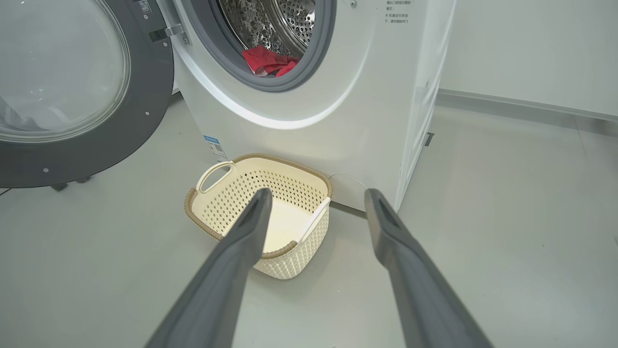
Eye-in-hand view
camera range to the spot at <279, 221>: 64.8 centimetres
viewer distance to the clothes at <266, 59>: 54.2 centimetres
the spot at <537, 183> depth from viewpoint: 65.2 centimetres
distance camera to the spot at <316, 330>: 44.9 centimetres
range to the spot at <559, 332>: 39.5 centimetres
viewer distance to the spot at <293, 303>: 49.1 centimetres
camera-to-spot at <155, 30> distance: 46.9 centimetres
